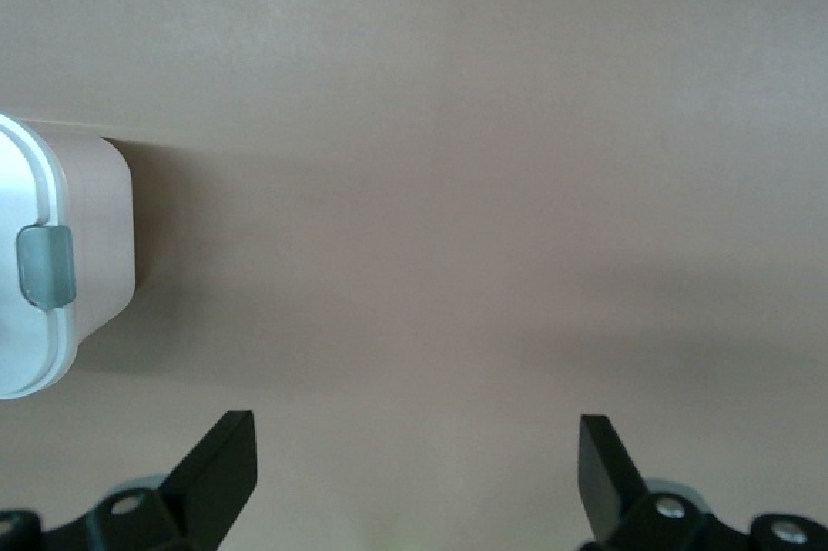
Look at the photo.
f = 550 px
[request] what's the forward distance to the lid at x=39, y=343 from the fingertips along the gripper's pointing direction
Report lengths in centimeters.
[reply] 26.5 cm
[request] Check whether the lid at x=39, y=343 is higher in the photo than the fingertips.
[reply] Yes
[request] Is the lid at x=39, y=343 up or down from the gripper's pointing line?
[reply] Down
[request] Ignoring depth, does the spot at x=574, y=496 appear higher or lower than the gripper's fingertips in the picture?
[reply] Lower
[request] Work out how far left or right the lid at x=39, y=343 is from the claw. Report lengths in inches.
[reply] Left: 12.6 in
